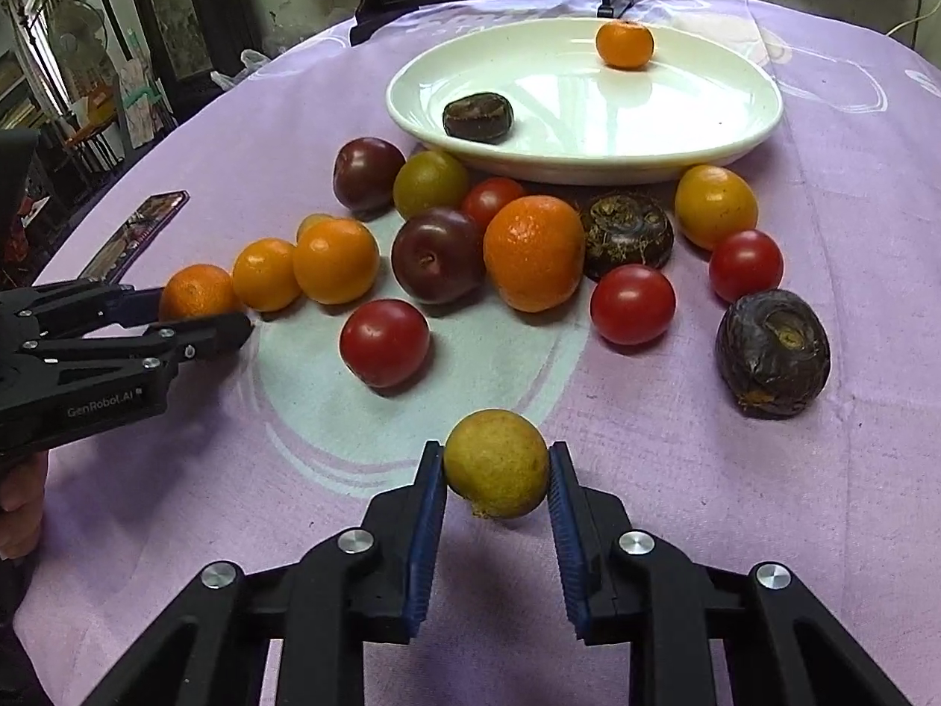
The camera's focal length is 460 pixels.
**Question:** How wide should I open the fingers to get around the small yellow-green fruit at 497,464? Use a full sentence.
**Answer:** To grasp the small yellow-green fruit at 497,464, the gripper must open about 2.6cm.

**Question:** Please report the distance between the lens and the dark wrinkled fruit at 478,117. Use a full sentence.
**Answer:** The camera sees the dark wrinkled fruit at 478,117 at a depth of 23.4cm.

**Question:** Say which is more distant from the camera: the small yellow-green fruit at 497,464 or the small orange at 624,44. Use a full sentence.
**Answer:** Seen from the camera, of the small yellow-green fruit at 497,464 and the small orange at 624,44 the further one is the small orange.

